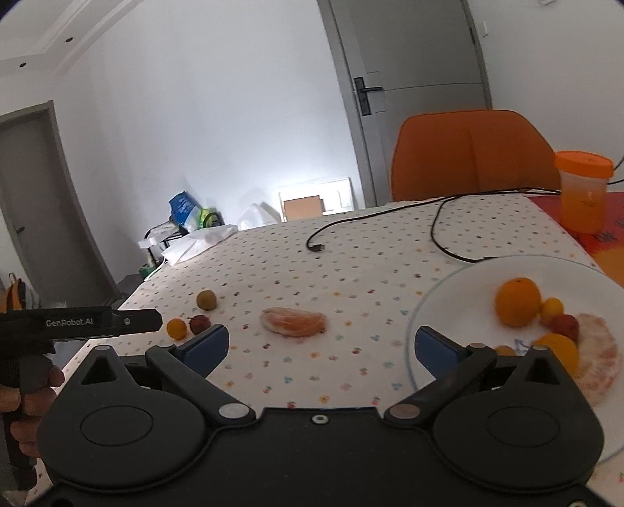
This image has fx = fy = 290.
Q1. The peeled citrus segment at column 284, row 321 doesn't move. Which way, right or left, does the brownish fruit at column 562, row 324 need to travel in the image to reach it?
A1. left

Q2. Is the peeled citrus segment slimmer than 1 cm? Yes or no?
A2. no

Q3. In comparison with the brownish fruit at column 562, row 324, is the white plate at column 458, row 307 positioned left or right in the photo?
A3. left

